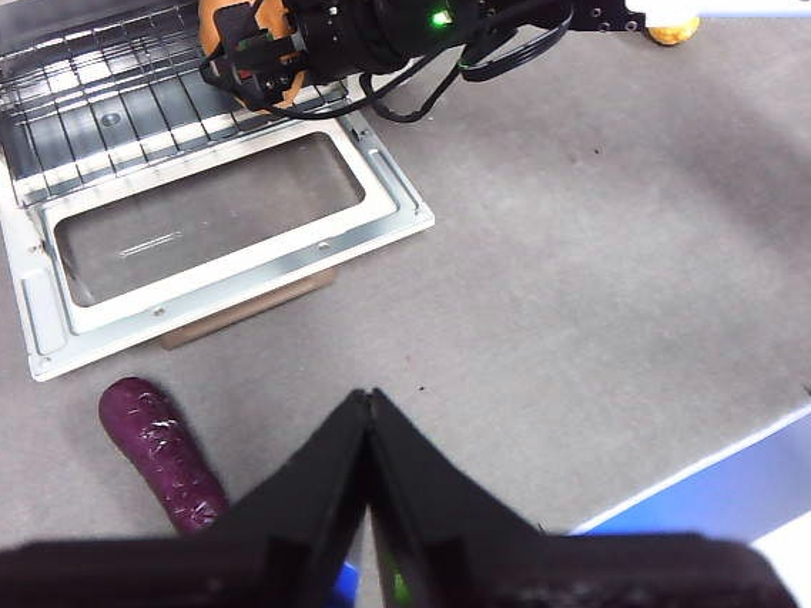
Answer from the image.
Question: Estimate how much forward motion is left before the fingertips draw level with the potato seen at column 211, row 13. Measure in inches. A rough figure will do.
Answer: The potato seen at column 211, row 13 is 15 in ahead.

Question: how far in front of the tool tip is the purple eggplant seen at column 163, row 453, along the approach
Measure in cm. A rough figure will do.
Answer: Around 23 cm forward.

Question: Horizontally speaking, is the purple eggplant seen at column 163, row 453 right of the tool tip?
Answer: No

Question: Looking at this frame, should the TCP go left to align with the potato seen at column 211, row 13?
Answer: Yes

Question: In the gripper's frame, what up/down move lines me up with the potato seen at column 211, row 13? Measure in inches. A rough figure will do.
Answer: You'd move 3 in up.

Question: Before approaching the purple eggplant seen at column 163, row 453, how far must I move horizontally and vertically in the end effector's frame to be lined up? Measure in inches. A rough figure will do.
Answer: You'd move 5 in left and 7 in down.

